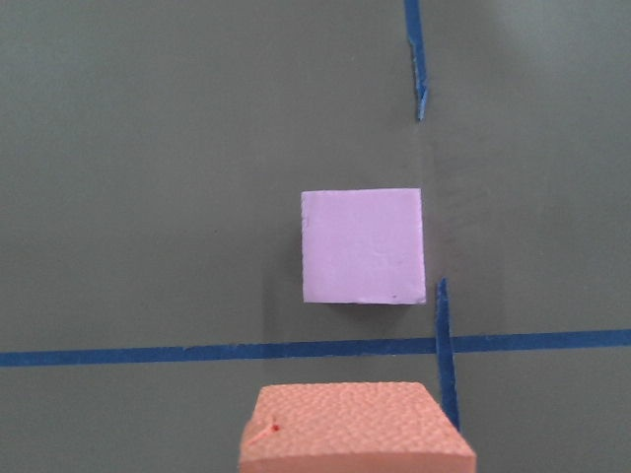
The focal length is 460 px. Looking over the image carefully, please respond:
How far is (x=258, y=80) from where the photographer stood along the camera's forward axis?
1.040 ft

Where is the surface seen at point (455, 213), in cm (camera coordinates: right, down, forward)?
(9.0, -1.6, 29.2)

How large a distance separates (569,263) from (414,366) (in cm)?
11.4

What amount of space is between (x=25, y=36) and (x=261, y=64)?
18.6cm

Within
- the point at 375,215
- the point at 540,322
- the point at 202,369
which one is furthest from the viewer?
the point at 202,369

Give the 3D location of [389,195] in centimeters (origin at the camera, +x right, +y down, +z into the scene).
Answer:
(3.9, -2.2, 23.8)

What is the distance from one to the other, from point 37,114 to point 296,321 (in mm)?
242

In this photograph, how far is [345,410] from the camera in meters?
0.12

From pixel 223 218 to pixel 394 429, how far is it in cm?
22.5

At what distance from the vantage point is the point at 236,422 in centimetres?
29.4

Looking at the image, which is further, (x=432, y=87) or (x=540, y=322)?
(x=432, y=87)

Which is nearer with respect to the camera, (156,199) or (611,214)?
(611,214)

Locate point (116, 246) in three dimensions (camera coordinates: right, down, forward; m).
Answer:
(-0.137, 0.006, 0.316)

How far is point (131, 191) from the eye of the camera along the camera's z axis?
31.9cm

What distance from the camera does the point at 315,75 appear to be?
1.025 feet

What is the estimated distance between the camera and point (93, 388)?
0.31 m

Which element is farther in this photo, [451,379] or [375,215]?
[451,379]

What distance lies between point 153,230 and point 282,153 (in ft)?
0.34

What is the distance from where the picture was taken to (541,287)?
0.28 metres

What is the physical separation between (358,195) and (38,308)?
24.0 cm

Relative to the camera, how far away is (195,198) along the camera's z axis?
1.028 ft

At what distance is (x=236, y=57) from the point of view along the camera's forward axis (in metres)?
0.32

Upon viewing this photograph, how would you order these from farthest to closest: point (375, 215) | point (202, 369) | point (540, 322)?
point (202, 369)
point (540, 322)
point (375, 215)
